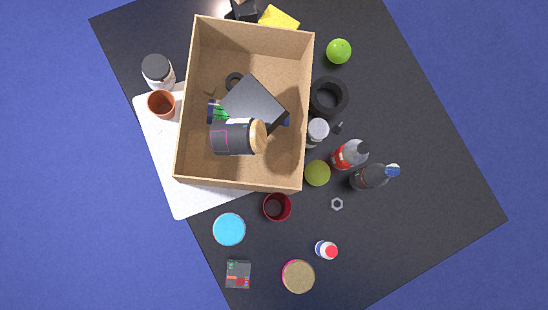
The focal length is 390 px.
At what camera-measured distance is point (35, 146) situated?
169.7 cm

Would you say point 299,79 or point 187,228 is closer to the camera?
point 299,79

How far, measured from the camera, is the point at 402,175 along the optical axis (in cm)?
112.2

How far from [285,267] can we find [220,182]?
297 millimetres

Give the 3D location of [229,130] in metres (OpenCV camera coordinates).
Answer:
(-0.099, -0.054, 0.861)

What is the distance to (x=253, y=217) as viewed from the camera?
1.05m

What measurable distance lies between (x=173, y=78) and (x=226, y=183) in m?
0.34

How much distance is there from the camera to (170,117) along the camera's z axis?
3.415ft

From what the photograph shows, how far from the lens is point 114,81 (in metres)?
1.79

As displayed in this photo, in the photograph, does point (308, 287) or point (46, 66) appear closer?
point (308, 287)

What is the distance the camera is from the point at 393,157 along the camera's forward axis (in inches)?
44.39

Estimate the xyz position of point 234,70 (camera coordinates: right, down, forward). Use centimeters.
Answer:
(-11.2, -24.3, 110.7)

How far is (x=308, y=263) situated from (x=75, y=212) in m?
1.16

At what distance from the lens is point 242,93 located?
3.153 feet

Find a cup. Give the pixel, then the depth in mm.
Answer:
(161, 104), 1062 mm

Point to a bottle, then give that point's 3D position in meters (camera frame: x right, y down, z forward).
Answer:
(326, 249), at (0.131, 0.236, 0.964)

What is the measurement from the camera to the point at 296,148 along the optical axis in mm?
1012

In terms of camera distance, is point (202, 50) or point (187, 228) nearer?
point (202, 50)

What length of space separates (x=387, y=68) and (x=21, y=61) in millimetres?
1604
